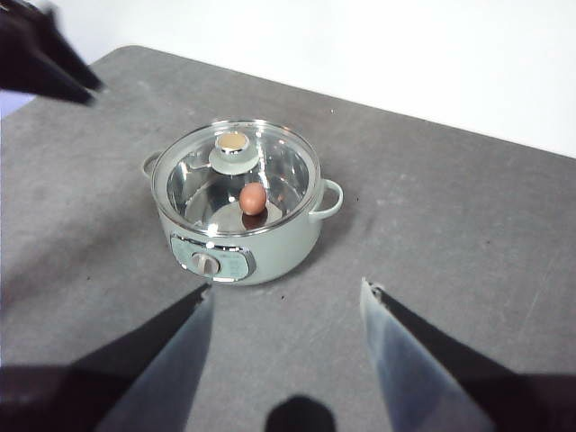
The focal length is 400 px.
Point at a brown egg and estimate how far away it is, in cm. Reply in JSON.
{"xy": [253, 193], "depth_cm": 61.7}
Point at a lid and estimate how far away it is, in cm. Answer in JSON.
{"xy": [201, 175], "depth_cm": 64.1}
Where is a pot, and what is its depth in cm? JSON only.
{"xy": [229, 247], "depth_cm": 51.3}
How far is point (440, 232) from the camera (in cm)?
66.5
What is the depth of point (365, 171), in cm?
76.3
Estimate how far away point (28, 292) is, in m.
0.602
